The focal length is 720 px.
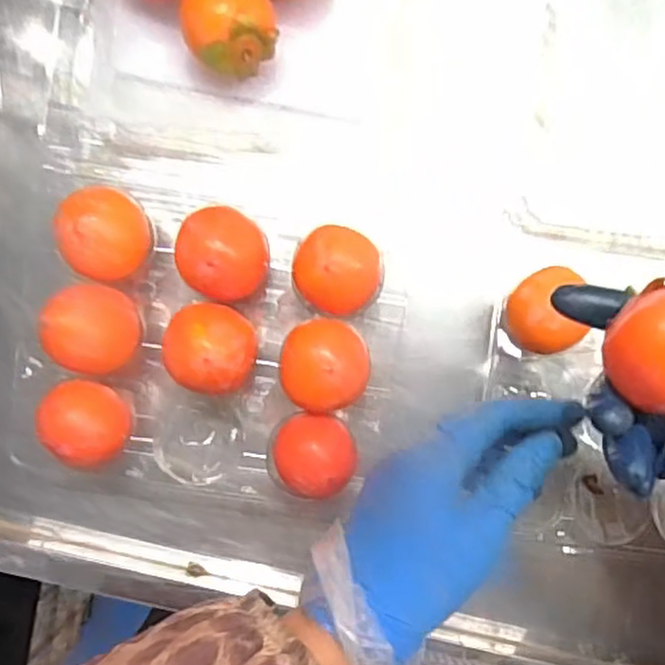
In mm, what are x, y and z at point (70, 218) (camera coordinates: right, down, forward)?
(-122, -50, 360)

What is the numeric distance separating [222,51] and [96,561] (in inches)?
10.84

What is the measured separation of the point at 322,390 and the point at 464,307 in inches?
4.25

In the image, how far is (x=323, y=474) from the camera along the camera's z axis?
0.358 m

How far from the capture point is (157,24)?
15.92 inches

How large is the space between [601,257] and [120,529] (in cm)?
31.5

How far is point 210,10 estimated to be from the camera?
36.5cm

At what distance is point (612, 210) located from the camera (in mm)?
410

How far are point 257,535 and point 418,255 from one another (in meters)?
0.185

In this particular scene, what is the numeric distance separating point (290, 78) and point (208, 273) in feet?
0.397

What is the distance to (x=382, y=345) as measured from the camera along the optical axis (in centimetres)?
41.1

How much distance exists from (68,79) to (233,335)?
0.513ft

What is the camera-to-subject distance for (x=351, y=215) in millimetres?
414

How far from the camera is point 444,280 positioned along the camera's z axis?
0.413 metres

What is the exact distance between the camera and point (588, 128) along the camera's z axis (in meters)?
0.408

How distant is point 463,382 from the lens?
1.340 ft

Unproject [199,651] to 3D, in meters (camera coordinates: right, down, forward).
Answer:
(-0.049, 0.120, 0.256)

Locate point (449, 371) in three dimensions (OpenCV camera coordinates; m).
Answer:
(0.069, 0.025, 0.410)
